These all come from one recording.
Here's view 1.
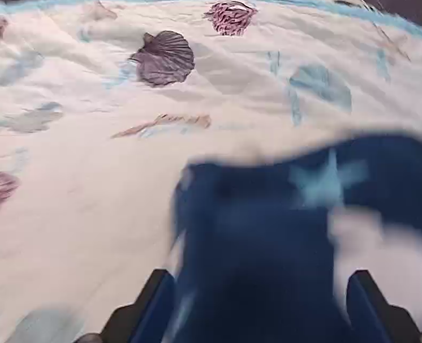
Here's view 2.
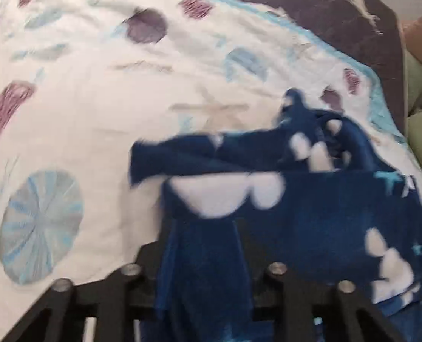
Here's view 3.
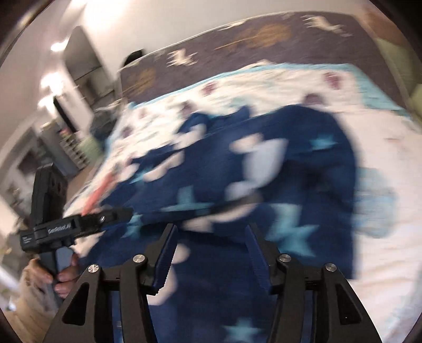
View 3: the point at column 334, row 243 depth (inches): 4.1
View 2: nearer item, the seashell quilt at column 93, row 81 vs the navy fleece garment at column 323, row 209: navy fleece garment
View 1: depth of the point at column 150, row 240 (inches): 8.6
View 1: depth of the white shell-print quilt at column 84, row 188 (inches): 10.8
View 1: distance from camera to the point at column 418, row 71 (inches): 20.3
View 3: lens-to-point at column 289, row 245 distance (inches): 4.9
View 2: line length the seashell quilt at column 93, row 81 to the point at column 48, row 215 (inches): 7.6
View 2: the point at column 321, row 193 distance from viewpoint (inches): 6.9
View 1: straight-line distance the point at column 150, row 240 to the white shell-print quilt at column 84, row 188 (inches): 3.6
